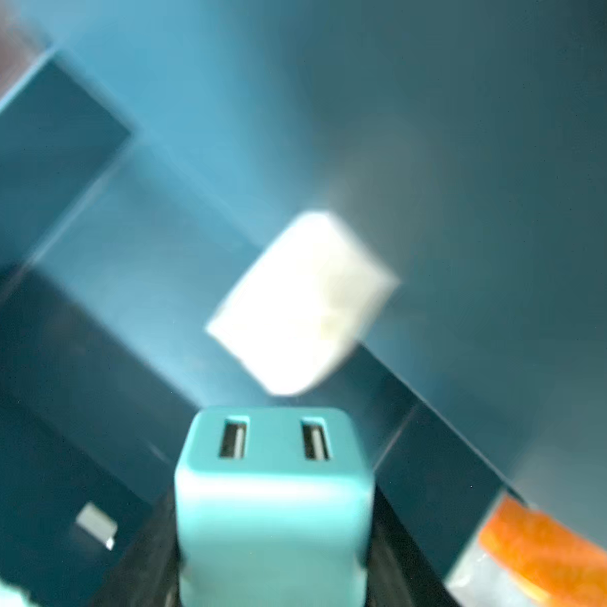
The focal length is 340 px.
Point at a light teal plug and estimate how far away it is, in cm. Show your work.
Location: (275, 477)
Opposite edges: (176, 507), (372, 507)
Apparent span = 372 - 176 = 196 px
Actual span: about 3.9 cm
Depth = focal length * actual span / apparent span = 340 * 3.9 / 196 = 6.8 cm
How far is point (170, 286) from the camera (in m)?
0.153
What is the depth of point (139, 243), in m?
0.152
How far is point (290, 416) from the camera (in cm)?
8.4
